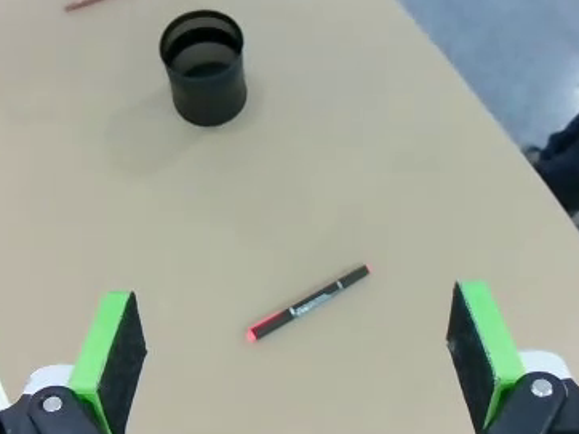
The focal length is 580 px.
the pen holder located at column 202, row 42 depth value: 60.4 cm
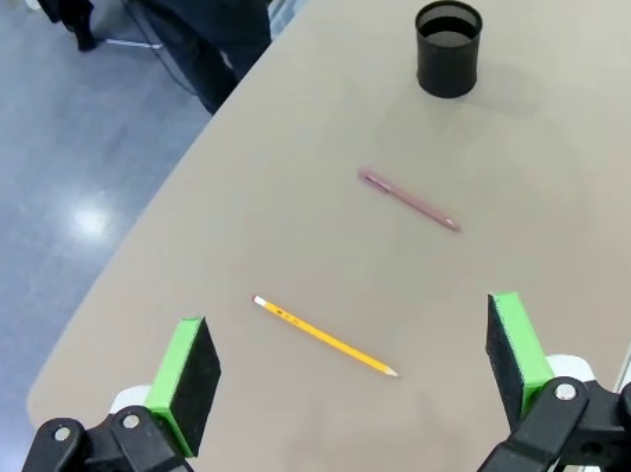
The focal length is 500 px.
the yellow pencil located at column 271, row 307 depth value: 54.5 cm
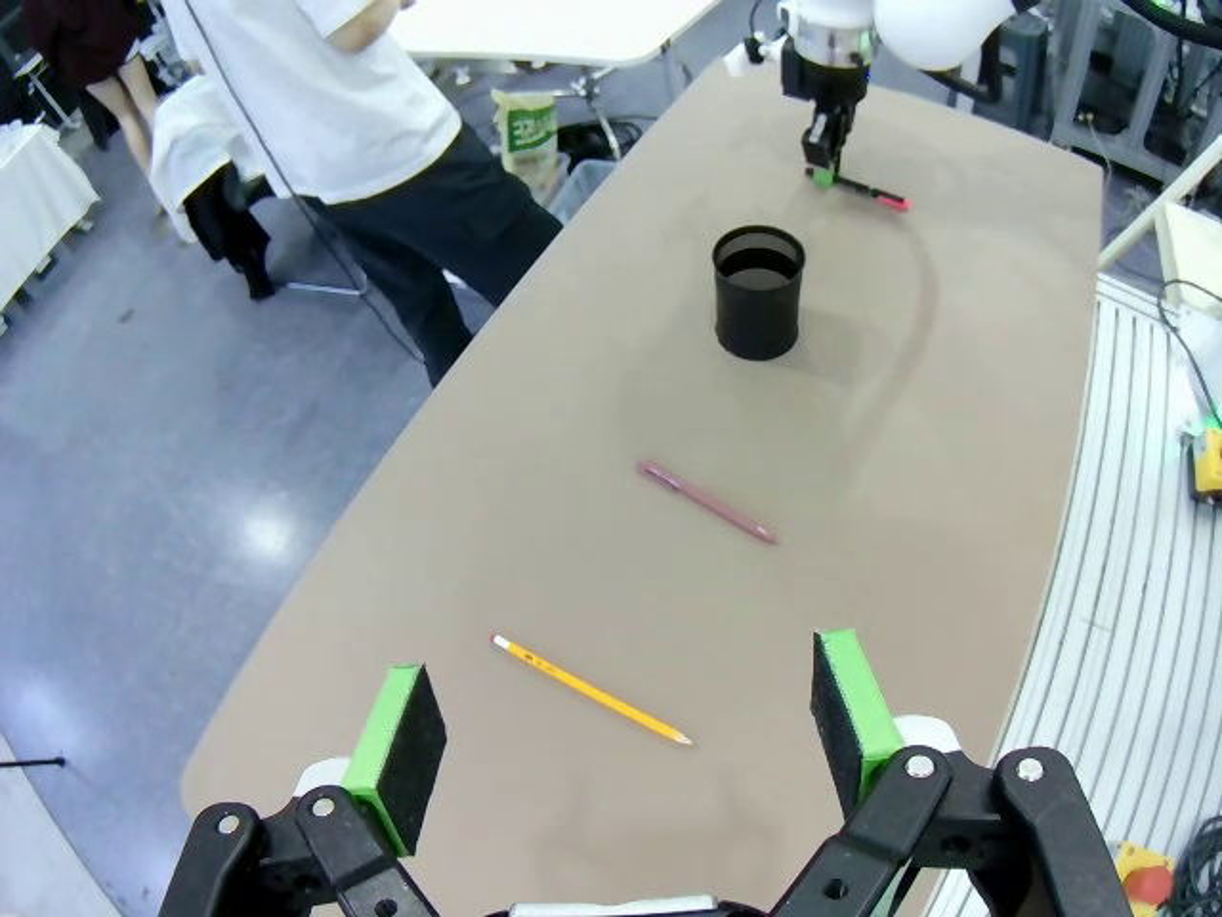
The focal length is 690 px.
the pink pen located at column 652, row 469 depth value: 60.8 cm
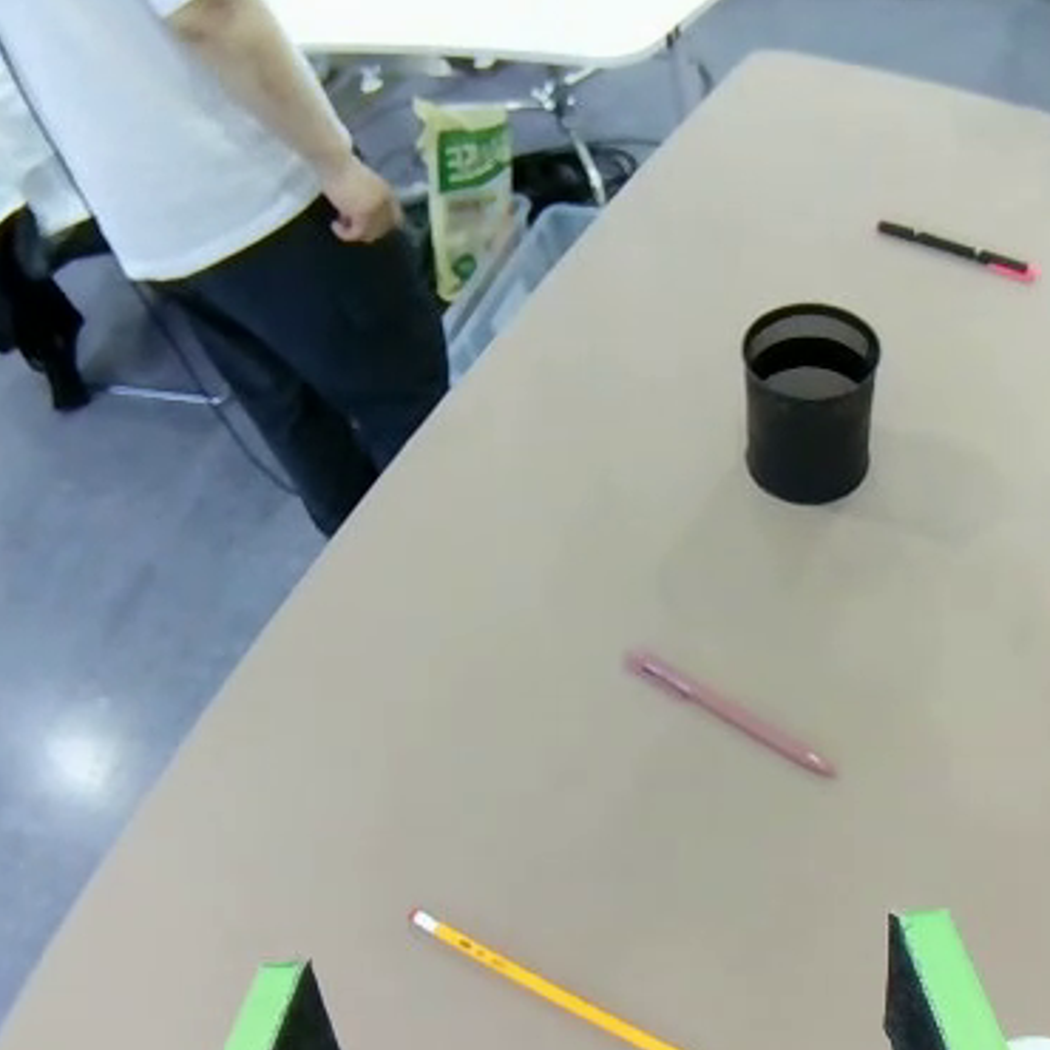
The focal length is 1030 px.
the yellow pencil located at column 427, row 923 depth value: 54.8 cm
